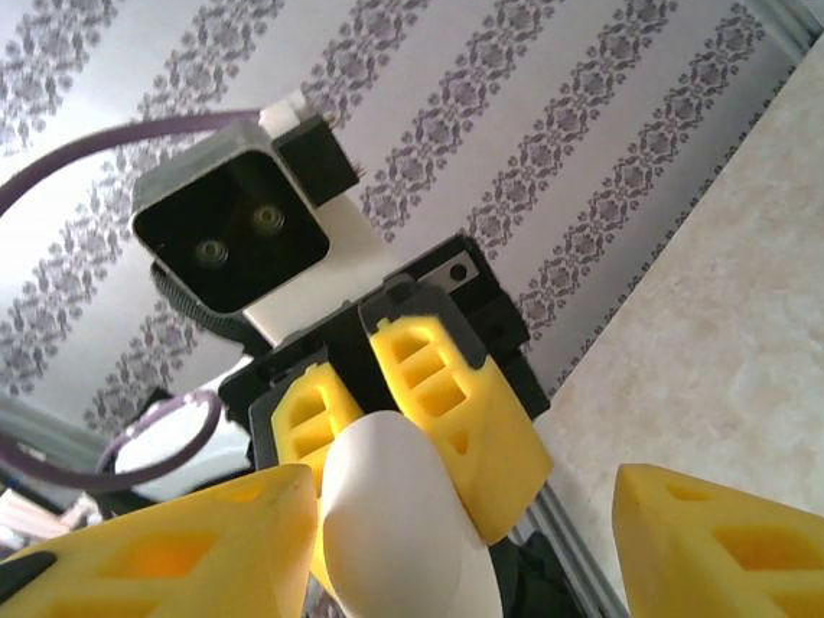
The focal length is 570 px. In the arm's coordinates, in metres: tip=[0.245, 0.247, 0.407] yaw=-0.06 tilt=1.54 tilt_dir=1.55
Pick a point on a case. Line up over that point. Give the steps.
Case: pixel (397, 523)
Going straight down, the gripper lands: below the picture
Error right in the picture ≈ -0.008 m
Error up in the picture ≈ -0.005 m (measured parallel to the ground, though from here the point appears above the landing spot)
Picture right, in the arm's axes = (cos(yaw), sin(yaw)) = (cos(-0.06), sin(-0.06)) = (0.998, -0.060)
Picture up, in the arm's axes = (-sin(yaw), cos(yaw)) = (0.060, 0.998)
Move = error right × picture right + error up × picture up = -0.008 × (0.998, -0.060) + (-0.005) × (0.060, 0.998) = (-0.008, -0.005) m
New position = tip + move = (0.245, 0.247) + (-0.008, -0.005) = (0.237, 0.242) m
Distance to move = √((-0.008)² + (-0.005)²) = 0.009 m
Lined up before moving (within 0.02 m)? 0.009 < 0.02, so yes
